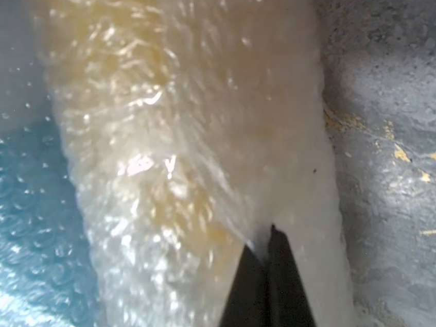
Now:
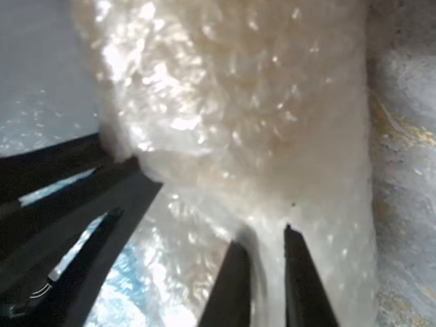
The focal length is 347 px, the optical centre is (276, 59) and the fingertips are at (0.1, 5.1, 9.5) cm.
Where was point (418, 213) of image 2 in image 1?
[347, 194]
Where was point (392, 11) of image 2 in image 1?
[330, 12]
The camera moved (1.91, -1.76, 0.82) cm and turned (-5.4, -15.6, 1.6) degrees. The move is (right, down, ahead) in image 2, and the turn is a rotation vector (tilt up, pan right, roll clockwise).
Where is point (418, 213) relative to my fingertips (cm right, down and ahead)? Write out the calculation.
Same point in image 1: (347, 194)
Lens distortion: small
With the camera's turn undone = (347, 194) rotated by (5.4, 15.6, -1.6) degrees = (453, 165)
Parallax in y = 165 − 213 = -48 px
Pixels from centre = 165 − 59 = 106 px
Depth = (focal length × move down − pixels from centre × move ahead) ÷ parallax = (347 × (-1.76) − 106 × 0.82) ÷ (-48) = (-610.72 − 86.92) ÷ (-48) = -697.64 ÷ (-48) = 14.5 cm
Right of the camera ≈ 6.0 cm
Down from the camera ≈ 6.0 cm
From the fingertips = (right, down, depth) − fingertips = (6.0, 6.0, 14.5) − (0.1, 5.1, 9.5) = (5.9, 0.9, 5.0) cm
Between the fingers? no
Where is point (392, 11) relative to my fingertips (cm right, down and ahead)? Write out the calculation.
Same point in image 1: (330, 12)
Lens distortion: small
With the camera's turn undone = (330, 12) rotated by (5.4, 15.6, -1.6) degrees = (434, -31)
Parallax in x = 434 − 392 = 42 px
Pixels from centre = 434 − 276 = 158 px
Depth = (focal length × move right − pixels from centre × move ahead) ÷ parallax = (347 × 1.91 − 158 × 0.82) ÷ 42 = (662.77 − 129.56) ÷ 42 = 533.21 ÷ 42 = 12.7 cm
Right of the camera ≈ 4.2 cm
Down from the camera ≈ -1.6 cm
From the fingertips = (right, down, depth) − fingertips = (4.2, -1.6, 12.7) − (0.1, 5.1, 9.5) = (4.1, -6.7, 3.2) cm
Between the fingers? no
